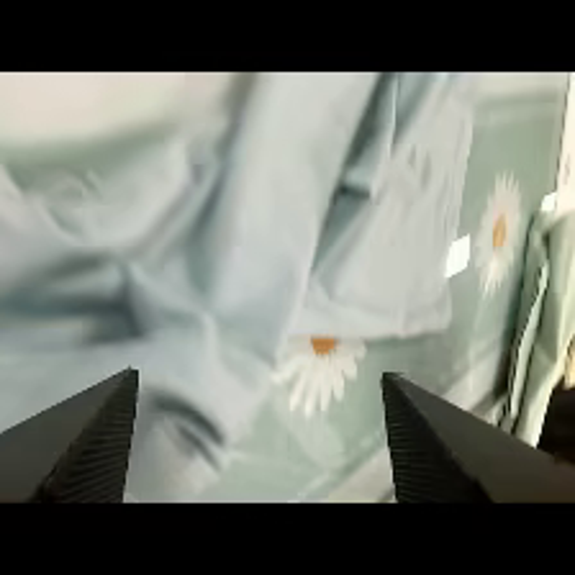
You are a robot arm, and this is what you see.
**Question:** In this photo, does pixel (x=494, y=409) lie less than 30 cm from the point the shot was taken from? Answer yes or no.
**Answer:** no

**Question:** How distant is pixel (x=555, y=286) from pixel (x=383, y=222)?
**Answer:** around 378 mm

